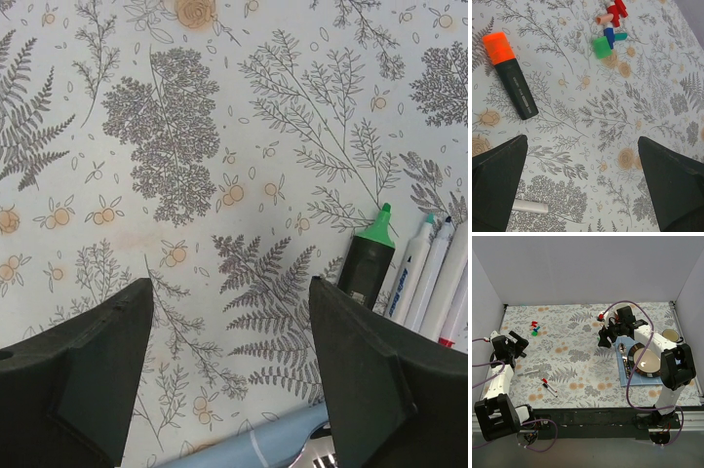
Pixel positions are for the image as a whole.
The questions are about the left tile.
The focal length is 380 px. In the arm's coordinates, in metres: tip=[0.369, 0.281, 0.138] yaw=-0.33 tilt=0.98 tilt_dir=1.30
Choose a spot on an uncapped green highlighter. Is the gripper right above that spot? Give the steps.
Uncapped green highlighter: pixel (367, 255)
Where the gripper would land: (249, 283)
Error right in the picture ≈ 0.077 m
Error up in the picture ≈ 0.018 m
Picture right, in the arm's axes = (cos(yaw), sin(yaw)) = (cos(-0.33), sin(-0.33)) = (0.946, -0.324)
Picture up, in the arm's axes = (-sin(yaw), cos(yaw)) = (0.324, 0.946)
Move = error right × picture right + error up × picture up = 0.077 × (0.946, -0.324) + 0.018 × (0.324, 0.946) = (0.079, -0.008) m
Target = tip + move = (0.369, 0.281) + (0.079, -0.008) = (0.448, 0.273) m
Length of the move = √(0.079² + (-0.008)²) = 0.079 m
Lined up (within 0.02 m)? 0.079 ≥ 0.02, so no
